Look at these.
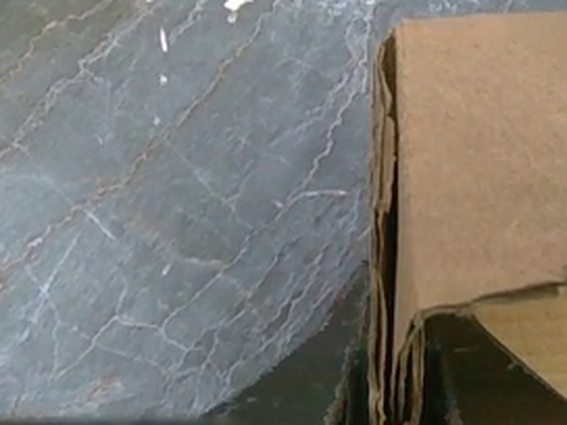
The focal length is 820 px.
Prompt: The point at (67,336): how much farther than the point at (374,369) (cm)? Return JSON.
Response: {"answer_cm": 9.0}

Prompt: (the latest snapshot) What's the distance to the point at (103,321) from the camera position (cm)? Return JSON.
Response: {"answer_cm": 18.9}

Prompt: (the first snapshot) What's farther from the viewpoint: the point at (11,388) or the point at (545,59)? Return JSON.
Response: {"answer": "point at (11,388)"}

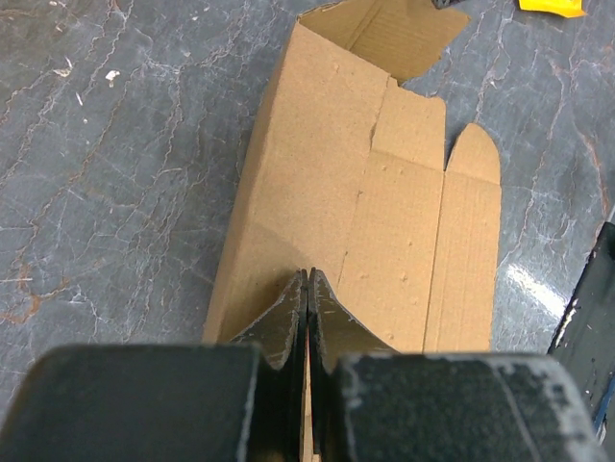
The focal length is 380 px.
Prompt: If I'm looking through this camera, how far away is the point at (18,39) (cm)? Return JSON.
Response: {"answer_cm": 20.8}

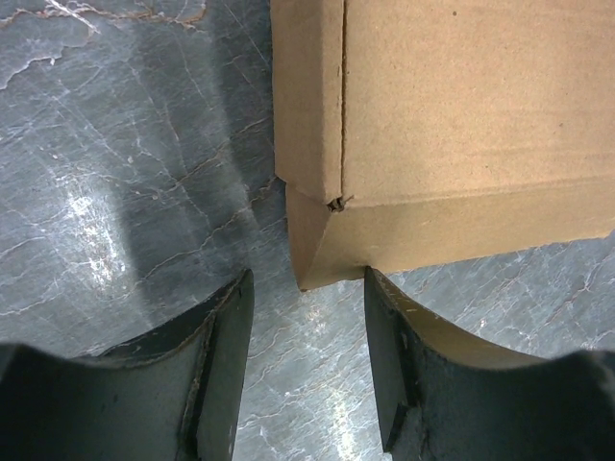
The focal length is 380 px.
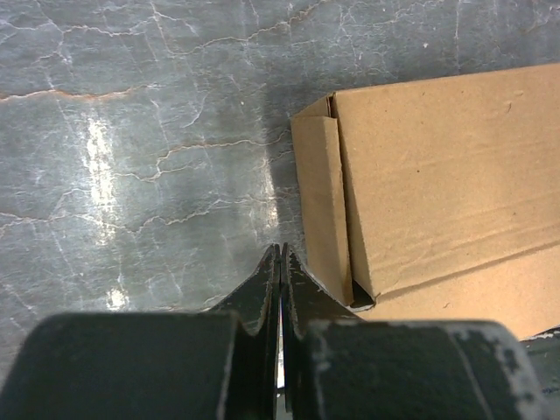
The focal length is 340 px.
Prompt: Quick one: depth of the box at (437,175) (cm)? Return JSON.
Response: {"answer_cm": 15.3}

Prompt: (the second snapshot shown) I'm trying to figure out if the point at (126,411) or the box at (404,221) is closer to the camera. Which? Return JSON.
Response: {"answer": "point at (126,411)"}

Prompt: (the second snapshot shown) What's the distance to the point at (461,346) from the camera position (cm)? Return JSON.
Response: {"answer_cm": 25.7}

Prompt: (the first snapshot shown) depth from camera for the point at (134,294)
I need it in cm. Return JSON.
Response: {"answer_cm": 19.1}

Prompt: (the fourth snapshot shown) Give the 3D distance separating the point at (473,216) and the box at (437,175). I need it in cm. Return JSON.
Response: {"answer_cm": 2.7}

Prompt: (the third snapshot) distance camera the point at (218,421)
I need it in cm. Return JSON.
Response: {"answer_cm": 9.2}

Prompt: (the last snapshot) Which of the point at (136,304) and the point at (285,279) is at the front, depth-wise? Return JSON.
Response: {"answer": "point at (285,279)"}

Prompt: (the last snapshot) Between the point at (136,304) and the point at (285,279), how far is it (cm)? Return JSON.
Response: {"answer_cm": 11.7}

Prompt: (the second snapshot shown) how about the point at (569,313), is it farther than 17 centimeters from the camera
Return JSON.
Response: {"answer": true}

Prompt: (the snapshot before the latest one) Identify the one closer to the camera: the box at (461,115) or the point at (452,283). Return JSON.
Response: {"answer": "box at (461,115)"}

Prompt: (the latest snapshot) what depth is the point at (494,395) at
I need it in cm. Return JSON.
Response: {"answer_cm": 2.9}

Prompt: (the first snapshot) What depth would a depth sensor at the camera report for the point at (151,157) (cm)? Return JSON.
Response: {"answer_cm": 20.8}

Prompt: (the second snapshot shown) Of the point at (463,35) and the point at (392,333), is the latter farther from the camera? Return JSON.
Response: {"answer": false}

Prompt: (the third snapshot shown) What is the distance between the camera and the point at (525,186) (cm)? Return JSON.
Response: {"answer_cm": 12.7}

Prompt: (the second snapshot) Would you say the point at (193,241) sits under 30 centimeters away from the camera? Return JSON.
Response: {"answer": true}

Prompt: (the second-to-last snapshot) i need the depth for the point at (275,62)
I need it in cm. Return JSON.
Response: {"answer_cm": 12.8}

